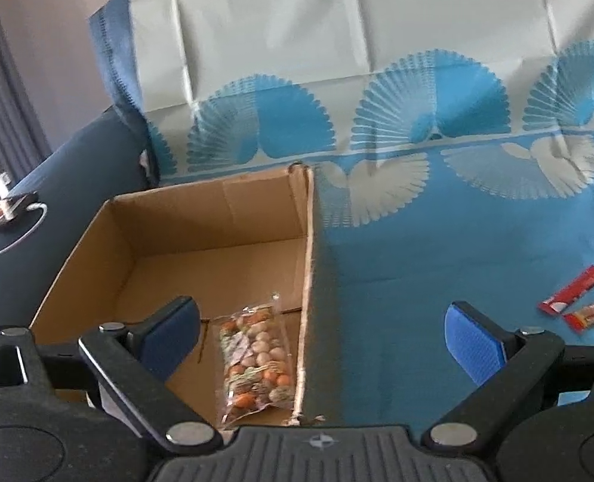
[request] If you stretched a string from the spot at (145, 226) straight to the spot at (110, 296), how long would it be? A rough figure will do. Don't use digits.
[reply] eleven centimetres
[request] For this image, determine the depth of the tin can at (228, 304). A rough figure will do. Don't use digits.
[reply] not in this picture
[request] Where in the image can you see any cloth?
[reply] (448, 230)
[request] Using depth, how far is the spot at (206, 399) from the spot at (569, 188)? A rough figure will do. Don't use digits.
[reply] fifty-five centimetres
[request] Does the photo show a small red bar? Return a boolean.
[reply] true
